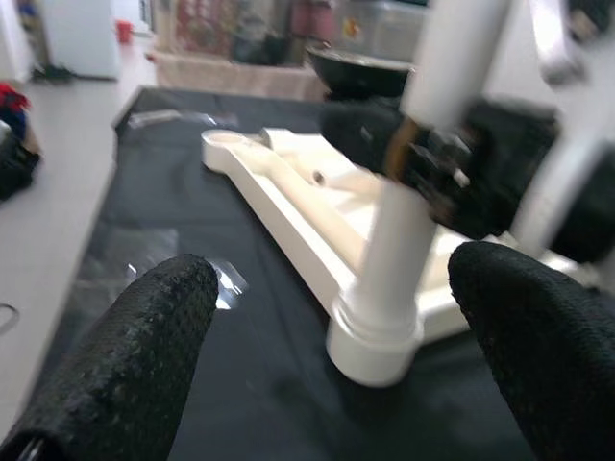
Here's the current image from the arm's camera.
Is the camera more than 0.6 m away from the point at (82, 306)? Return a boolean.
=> False
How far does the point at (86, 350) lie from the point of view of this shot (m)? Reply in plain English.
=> The range from the camera to the point at (86, 350) is 0.060 m.
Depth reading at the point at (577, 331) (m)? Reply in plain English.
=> From where the picture was taken, the point at (577, 331) is about 0.062 m away.
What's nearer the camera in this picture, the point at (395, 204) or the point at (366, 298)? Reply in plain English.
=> Of the point at (395, 204) and the point at (366, 298), the one in front from the camera's view is the point at (395, 204).
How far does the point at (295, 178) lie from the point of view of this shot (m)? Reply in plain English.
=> Judging by eye, the point at (295, 178) is 0.459 m from the camera.
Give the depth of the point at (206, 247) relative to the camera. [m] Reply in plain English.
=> Judging by eye, the point at (206, 247) is 0.355 m from the camera.
